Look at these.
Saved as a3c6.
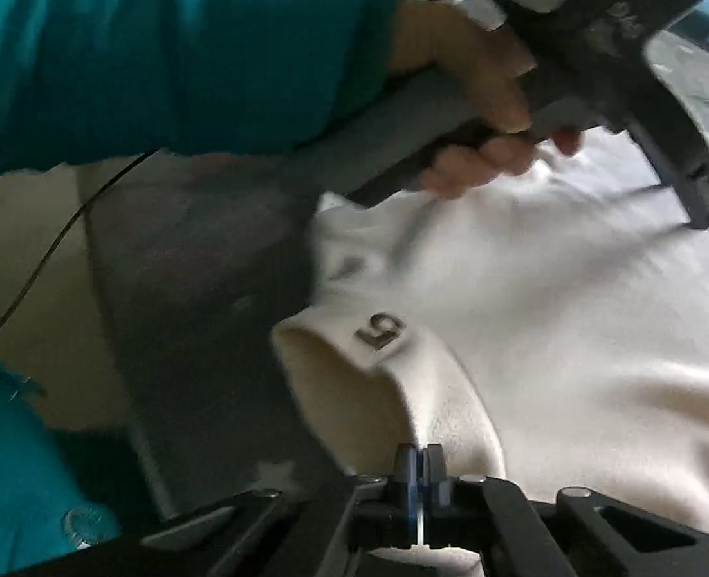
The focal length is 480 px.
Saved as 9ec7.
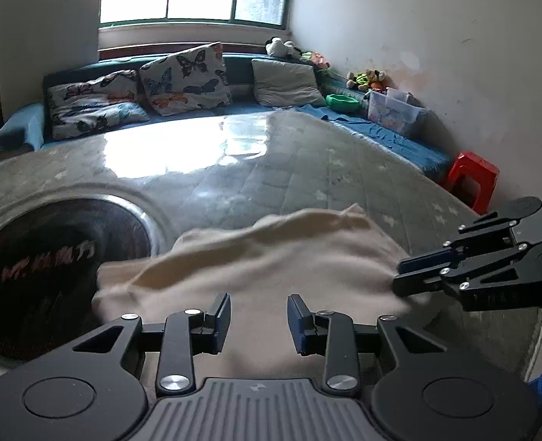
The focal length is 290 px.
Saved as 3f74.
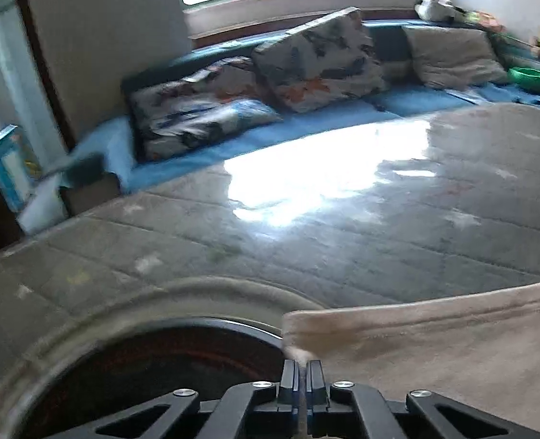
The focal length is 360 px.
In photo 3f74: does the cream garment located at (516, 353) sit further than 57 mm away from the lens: yes
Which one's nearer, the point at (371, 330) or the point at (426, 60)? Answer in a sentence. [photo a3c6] Of the point at (371, 330) and the point at (426, 60), the one in front from the camera's view is the point at (426, 60).
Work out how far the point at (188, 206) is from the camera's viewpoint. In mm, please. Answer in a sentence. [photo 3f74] The point at (188, 206) appears at a camera distance of 345 mm.
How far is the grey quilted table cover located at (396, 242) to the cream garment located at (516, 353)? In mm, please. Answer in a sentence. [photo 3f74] The distance separating the grey quilted table cover located at (396, 242) and the cream garment located at (516, 353) is roughly 116 mm.
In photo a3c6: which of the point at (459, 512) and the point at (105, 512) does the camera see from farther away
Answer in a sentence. From the camera's viewpoint, the farther of the point at (459, 512) and the point at (105, 512) is the point at (105, 512).
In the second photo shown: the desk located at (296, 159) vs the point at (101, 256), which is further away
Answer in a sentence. Comparing how far the desk located at (296, 159) and the point at (101, 256) are from the camera, the farther is the desk located at (296, 159).
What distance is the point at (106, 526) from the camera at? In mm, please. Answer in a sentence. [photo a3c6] The point at (106, 526) appears at a camera distance of 177 mm.
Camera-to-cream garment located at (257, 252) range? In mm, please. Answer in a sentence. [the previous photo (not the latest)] Relative to the camera, the cream garment located at (257, 252) sits at a depth of 237 mm.
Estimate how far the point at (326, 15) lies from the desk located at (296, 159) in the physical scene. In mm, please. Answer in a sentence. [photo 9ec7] The segment joining the desk located at (296, 159) and the point at (326, 15) has a length of 2703 mm.
